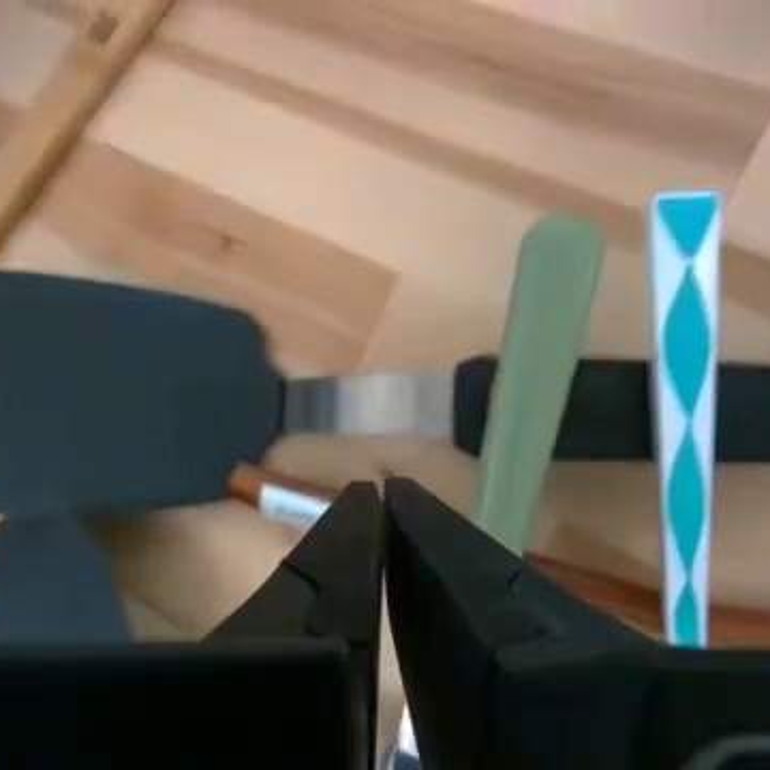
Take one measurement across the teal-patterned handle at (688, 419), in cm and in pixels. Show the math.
Physical size ≈ 1.3 cm
Opposite edges: (653, 419), (715, 419)
Size in the image = 715 − 653 = 62 px
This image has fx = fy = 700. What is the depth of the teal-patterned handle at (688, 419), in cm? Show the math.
Depth = focal length × physical size ÷ size in the image = 700 × 1.3 ÷ 62 = 14.7 cm
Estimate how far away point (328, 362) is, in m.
0.217
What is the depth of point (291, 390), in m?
0.212
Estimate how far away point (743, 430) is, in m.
0.164
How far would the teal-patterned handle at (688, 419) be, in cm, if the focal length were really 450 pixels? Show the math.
Depth = focal length × physical size ÷ size in the image = 450 × 1.3 ÷ 62 = 9.4 cm
